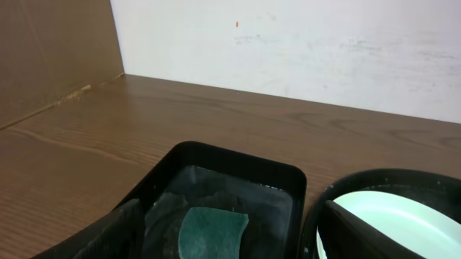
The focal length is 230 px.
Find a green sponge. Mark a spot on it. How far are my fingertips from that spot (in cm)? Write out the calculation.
Where the fingertips would meet: pixel (230, 212), depth ≈ 9.5 cm
Green sponge: pixel (213, 226), depth ≈ 23.9 cm
Ahead = object depth - fingertip depth = 23.9 - 9.5 = 14.4 cm
Right of the fingertips ≈ -1.8 cm
Down from the fingertips ≈ 6.6 cm
Distance = √(ahead² + right² + down²) = √(14.4² + (-1.8)² + 6.6²) = 15.9 cm
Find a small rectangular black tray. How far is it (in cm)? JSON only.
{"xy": [205, 175], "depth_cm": 34.6}
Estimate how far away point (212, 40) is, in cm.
58.0
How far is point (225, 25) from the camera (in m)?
0.552
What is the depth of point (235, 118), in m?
0.502
